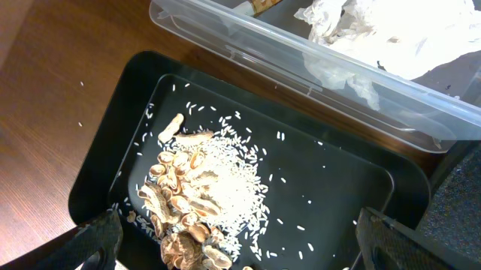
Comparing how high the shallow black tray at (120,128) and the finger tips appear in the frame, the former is higher.
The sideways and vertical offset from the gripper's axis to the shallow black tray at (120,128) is 12.9 cm to the left and 3.5 cm down.
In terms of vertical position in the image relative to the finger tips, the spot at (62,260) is further down.
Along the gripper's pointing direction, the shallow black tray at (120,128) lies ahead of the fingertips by 16.5 cm.
